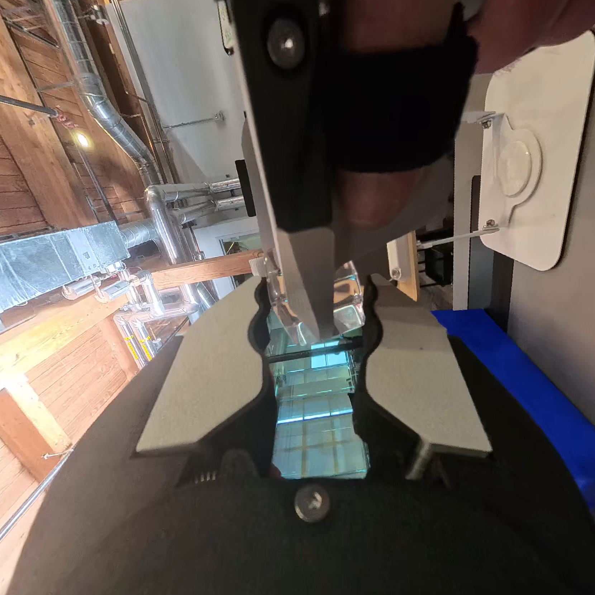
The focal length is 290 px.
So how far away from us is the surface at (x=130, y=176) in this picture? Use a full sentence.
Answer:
The surface at (x=130, y=176) appears at a camera distance of 380.9 centimetres.
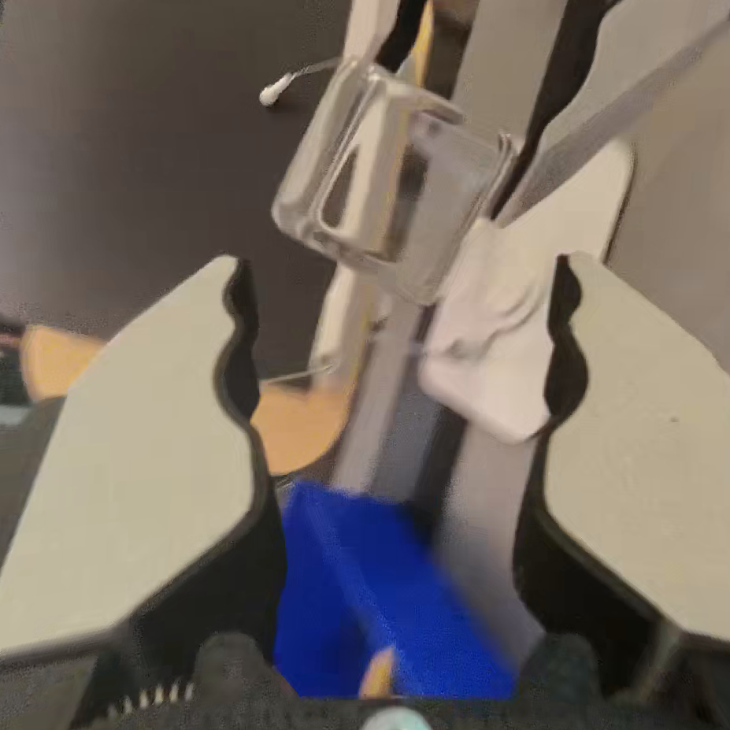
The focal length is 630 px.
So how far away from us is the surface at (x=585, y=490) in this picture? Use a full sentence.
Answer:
The surface at (x=585, y=490) appears at a camera distance of 7.5 centimetres.
